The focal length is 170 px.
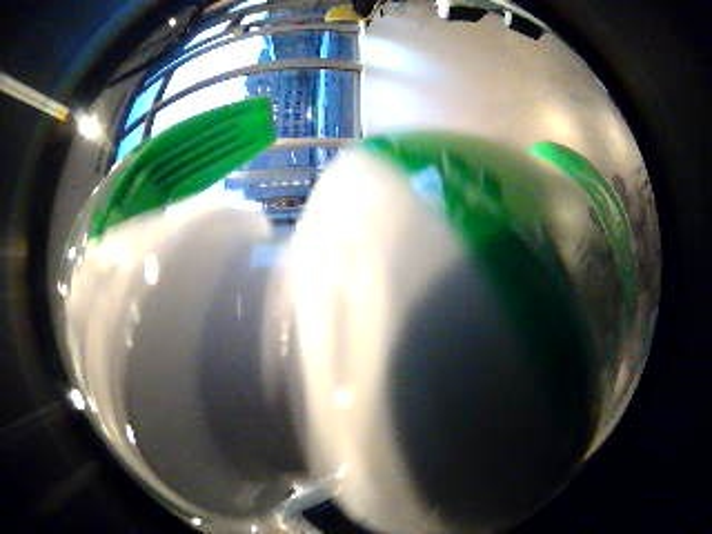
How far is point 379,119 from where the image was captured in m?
0.461
